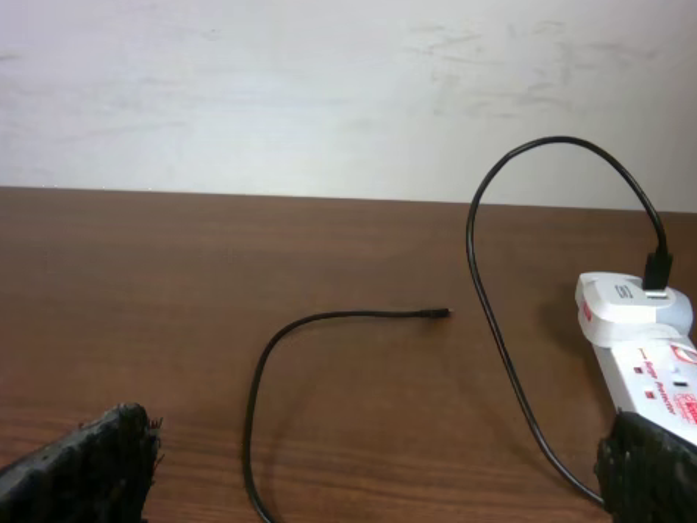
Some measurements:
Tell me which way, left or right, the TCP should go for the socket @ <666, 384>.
Right.
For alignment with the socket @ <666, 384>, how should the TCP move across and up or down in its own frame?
187 millimetres to the right, then 136 millimetres down.
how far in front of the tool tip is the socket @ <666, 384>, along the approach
~180 millimetres.
